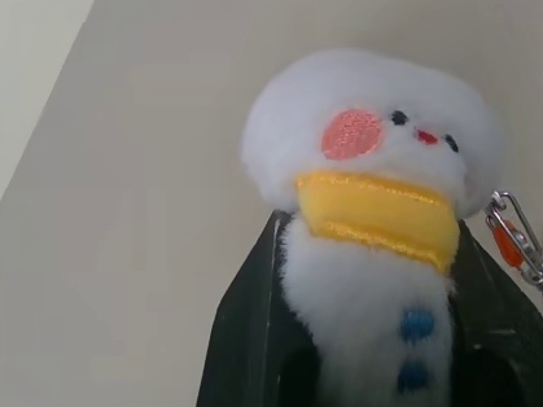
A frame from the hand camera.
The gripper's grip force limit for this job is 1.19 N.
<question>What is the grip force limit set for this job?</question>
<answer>The grip force limit is 1.19 N.</answer>
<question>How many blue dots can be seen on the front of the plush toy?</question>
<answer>Two blue dots</answer>
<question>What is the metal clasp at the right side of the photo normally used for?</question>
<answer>It is normally used to clip something onto a bag, key ring or similar item.</answer>
<question>Along the viewing direction, how far away is point (329, 341)?</question>
<answer>6.3 cm</answer>
<question>Estimate the distance between the camera and the white fluffy charm at (372, 154).</question>
<answer>7.2 cm</answer>
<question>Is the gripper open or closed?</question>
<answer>The gripper looks closed around the plush toy.</answer>
<question>how far the white fluffy charm at (372, 154) from point (38, 139)</question>
<answer>30.5 cm</answer>
